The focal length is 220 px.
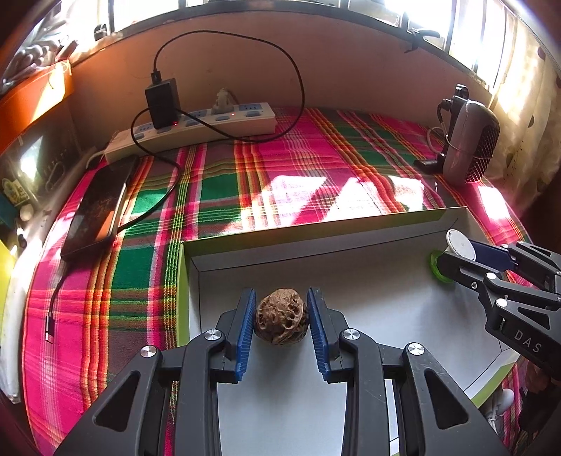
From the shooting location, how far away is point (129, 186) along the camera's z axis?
0.20 m

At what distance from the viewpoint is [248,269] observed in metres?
0.14

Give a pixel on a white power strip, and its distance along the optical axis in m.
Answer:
(196, 130), 0.241 m

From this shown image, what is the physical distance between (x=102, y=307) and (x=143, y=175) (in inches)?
6.56

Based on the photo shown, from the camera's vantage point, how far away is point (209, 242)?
0.390 feet

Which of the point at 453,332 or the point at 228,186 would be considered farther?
the point at 228,186

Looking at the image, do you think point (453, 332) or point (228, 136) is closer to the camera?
point (453, 332)

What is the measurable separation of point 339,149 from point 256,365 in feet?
0.85

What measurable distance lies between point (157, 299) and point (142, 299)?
0.043 ft

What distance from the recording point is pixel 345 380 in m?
0.06

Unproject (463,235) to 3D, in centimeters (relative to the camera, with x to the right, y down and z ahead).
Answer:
(15.0, -0.3, 13.1)

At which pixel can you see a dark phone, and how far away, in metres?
(95,210), 0.161 metres

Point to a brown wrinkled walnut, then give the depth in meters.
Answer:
[282,316], 0.099 meters

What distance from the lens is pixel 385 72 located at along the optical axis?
0.30 m

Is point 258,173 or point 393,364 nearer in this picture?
point 393,364

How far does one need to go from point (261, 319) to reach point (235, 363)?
40 millimetres

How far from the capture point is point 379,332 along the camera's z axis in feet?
0.39

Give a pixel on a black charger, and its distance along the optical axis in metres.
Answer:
(161, 102), 0.214 metres

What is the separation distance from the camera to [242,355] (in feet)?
0.23

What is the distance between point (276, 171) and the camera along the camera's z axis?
216 millimetres

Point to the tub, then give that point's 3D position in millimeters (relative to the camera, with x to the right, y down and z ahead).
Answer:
[456, 244], at (134, 4, 125)

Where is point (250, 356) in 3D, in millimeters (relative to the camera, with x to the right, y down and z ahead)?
(-17, 68, 110)
